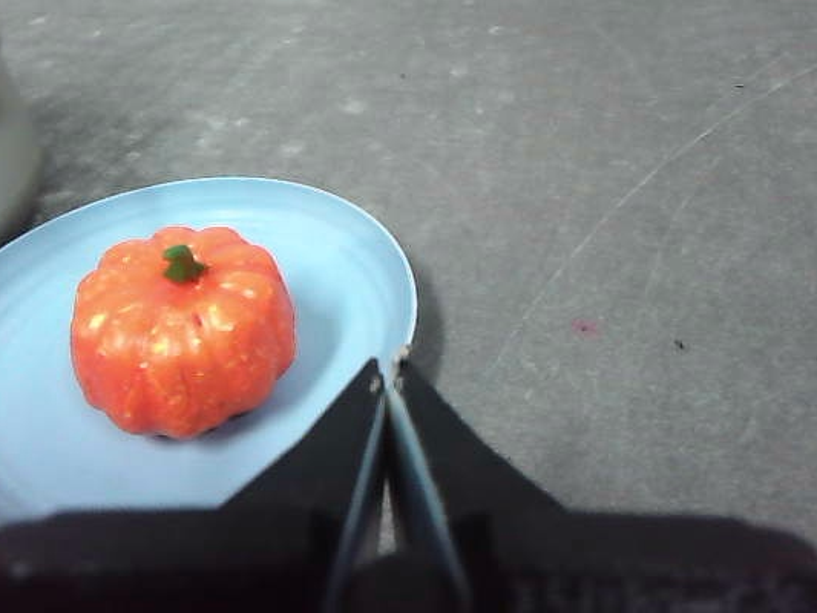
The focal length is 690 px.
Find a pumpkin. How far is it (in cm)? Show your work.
Position in the image: (184, 331)
Edges: (71, 332), (295, 332)
Span in the image = 295 − 71 = 224 px
Physical span ≈ 7.6 cm
Distance from the camera = focal length × physical span ÷ span in the image = 690 × 7.6 ÷ 224 = 23.4 cm
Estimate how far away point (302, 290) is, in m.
0.315
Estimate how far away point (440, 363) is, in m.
0.281
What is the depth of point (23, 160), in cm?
34.1
